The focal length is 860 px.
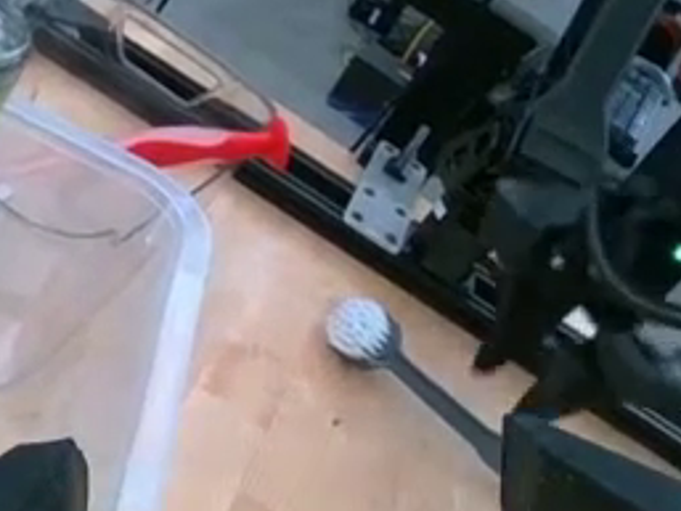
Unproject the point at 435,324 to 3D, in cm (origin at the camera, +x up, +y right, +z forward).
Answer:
(-5.2, 6.8, 65.2)

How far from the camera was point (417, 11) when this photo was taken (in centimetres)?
102.9

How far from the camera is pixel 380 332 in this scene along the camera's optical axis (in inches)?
21.36

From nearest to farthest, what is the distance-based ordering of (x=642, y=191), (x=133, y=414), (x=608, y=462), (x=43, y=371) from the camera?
1. (x=608, y=462)
2. (x=133, y=414)
3. (x=43, y=371)
4. (x=642, y=191)

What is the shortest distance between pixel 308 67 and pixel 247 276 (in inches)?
111.49

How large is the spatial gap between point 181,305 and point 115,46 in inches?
19.44

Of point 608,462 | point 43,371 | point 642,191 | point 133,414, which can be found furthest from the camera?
point 642,191

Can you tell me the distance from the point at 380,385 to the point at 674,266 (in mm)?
191

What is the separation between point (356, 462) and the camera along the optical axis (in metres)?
0.485

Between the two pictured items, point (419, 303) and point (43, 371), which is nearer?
point (43, 371)

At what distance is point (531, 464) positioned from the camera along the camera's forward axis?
9.9 cm

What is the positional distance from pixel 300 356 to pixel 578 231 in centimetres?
17.8

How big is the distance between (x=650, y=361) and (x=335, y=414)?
0.563 feet

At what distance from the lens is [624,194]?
0.458 meters

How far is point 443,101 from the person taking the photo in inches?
39.82

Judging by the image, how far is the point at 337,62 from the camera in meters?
3.507

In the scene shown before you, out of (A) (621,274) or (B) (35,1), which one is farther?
(B) (35,1)

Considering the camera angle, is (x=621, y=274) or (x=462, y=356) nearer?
(x=621, y=274)

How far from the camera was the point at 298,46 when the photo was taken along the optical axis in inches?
134.91

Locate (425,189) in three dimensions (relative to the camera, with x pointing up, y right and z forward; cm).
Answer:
(5.7, 7.0, 77.3)

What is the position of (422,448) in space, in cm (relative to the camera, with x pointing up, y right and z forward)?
(-11.8, 4.8, 52.9)

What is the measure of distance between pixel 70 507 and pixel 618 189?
0.414m

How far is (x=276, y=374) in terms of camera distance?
506mm
